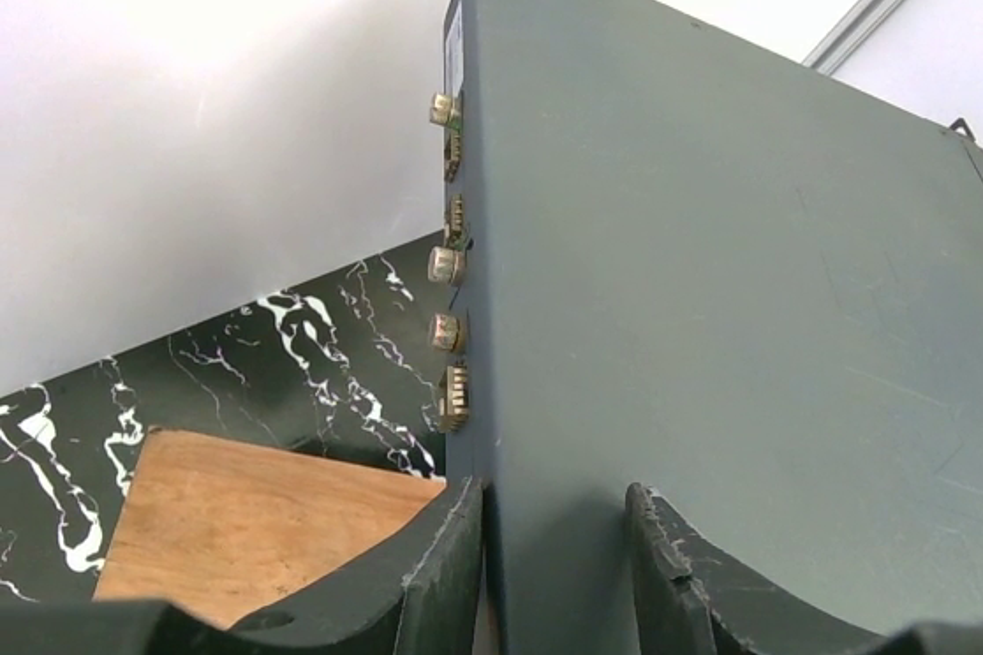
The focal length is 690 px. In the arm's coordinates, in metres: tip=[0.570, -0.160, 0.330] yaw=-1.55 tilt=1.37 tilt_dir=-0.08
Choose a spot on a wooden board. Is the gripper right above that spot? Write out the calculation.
Wooden board: at (229, 527)
Where the gripper would land: (557, 500)
Gap right in the picture ≈ -0.066 m
Gap up in the picture ≈ 0.067 m, after correcting for the viewing angle (in raw pixels, the point is below the landing spot)
Picture right, in the arm's axes = (cos(yaw), sin(yaw)) = (cos(-1.55), sin(-1.55)) = (0.021, -1.000)
Picture up, in the arm's axes = (-sin(yaw), cos(yaw)) = (1.000, 0.021)
Move = gap right · picture right + gap up · picture up = -0.066 · (0.021, -1.000) + 0.067 · (1.000, 0.021) = (0.066, 0.067) m
Target = tip + move = (0.570, -0.160) + (0.066, 0.067) = (0.636, -0.093) m
Distance to move = √(0.066² + 0.067²) = 0.094 m
Lined up (within 0.02 m)? 0.094 ≥ 0.02, so no
